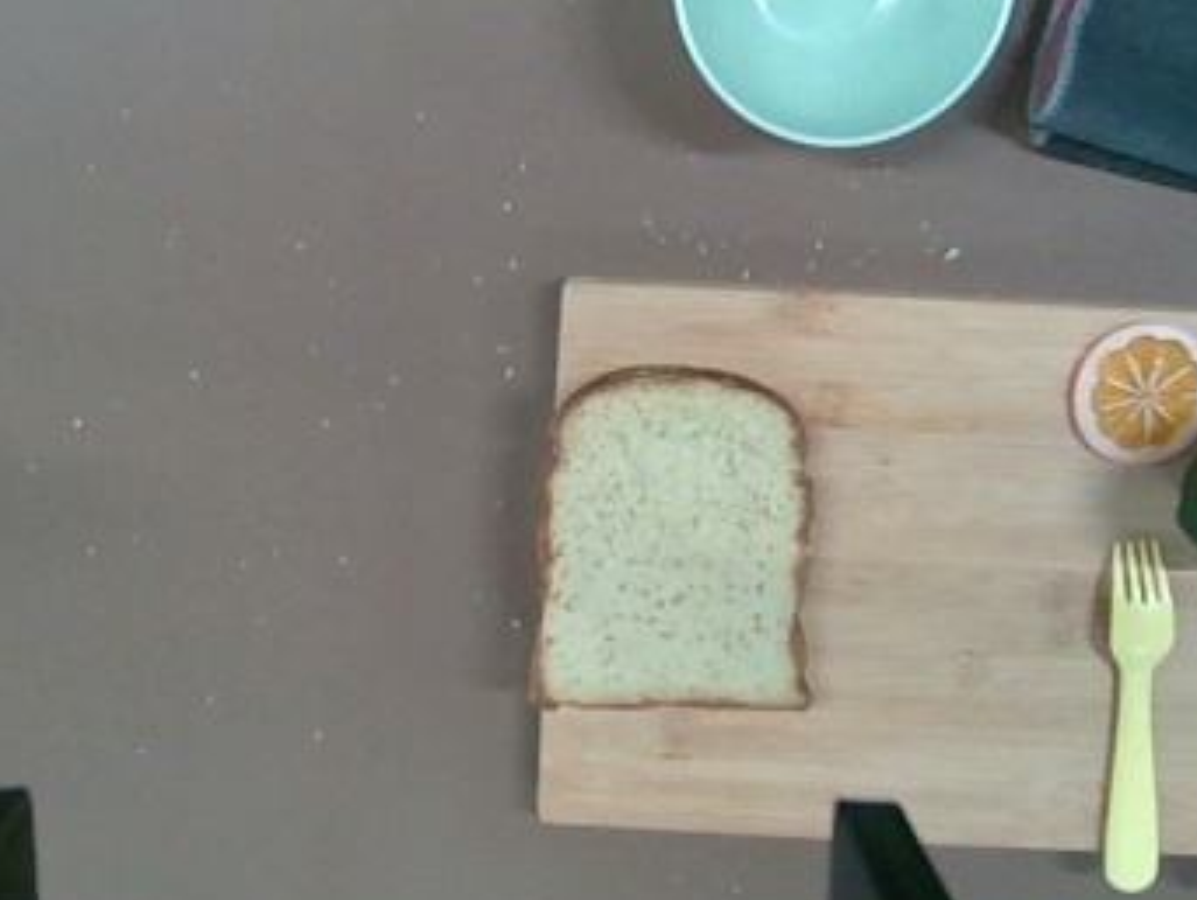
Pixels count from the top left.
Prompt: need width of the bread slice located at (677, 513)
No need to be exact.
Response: 11 centimetres

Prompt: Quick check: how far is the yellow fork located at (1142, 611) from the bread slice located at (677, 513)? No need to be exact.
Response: 19 centimetres

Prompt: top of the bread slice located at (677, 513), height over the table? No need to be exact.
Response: 3 centimetres

